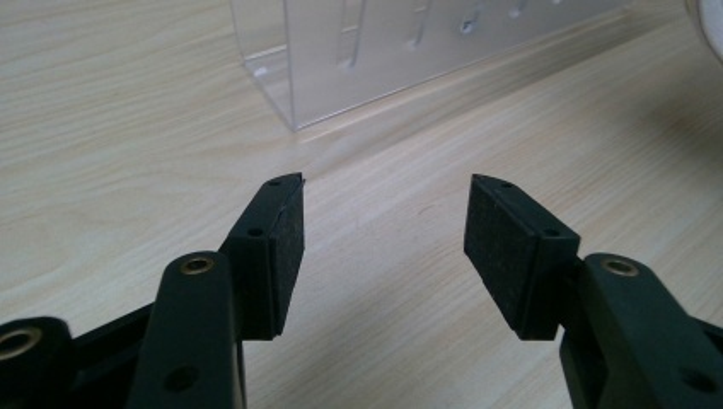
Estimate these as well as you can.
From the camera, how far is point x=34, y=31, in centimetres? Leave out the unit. 21.3
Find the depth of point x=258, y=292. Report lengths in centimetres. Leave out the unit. 7.9
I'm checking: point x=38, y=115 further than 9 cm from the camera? Yes.
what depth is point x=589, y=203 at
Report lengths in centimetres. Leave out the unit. 17.9
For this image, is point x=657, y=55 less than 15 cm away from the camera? No.
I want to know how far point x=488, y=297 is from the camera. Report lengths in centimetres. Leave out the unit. 14.7
